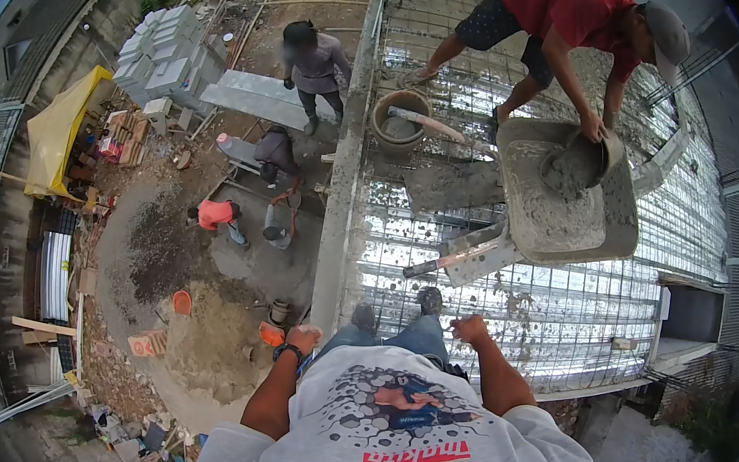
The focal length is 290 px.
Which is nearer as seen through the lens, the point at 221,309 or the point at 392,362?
the point at 392,362

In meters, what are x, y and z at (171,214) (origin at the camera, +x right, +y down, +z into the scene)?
(-3.702, -0.345, 4.422)

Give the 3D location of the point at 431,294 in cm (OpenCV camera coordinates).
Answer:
(30.9, 31.1, 136.7)

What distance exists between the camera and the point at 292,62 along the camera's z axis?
1.954 metres

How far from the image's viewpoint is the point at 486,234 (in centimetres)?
143.4

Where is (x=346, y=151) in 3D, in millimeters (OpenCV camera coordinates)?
(-155, -537, 1873)

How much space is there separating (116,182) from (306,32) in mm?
6187

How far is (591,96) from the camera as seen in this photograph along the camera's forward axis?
156.6 centimetres

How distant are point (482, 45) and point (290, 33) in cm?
123.6

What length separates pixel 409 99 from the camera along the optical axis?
1243mm

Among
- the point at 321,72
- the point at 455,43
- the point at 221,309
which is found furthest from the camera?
the point at 221,309

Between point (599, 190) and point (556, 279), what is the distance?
0.600m

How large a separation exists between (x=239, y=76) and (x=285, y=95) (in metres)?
0.975

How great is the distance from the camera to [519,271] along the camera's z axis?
1426mm

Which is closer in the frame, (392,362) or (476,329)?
(392,362)

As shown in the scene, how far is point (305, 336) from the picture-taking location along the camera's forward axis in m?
0.651

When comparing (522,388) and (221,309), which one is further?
(221,309)

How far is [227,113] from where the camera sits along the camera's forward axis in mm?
5113

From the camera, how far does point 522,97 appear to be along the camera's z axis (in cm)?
124.3

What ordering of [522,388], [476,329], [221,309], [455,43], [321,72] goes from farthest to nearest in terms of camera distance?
[221,309]
[321,72]
[455,43]
[476,329]
[522,388]

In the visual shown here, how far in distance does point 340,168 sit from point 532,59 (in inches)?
53.42

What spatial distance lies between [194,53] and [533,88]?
19.446ft

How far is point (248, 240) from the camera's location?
423.9cm
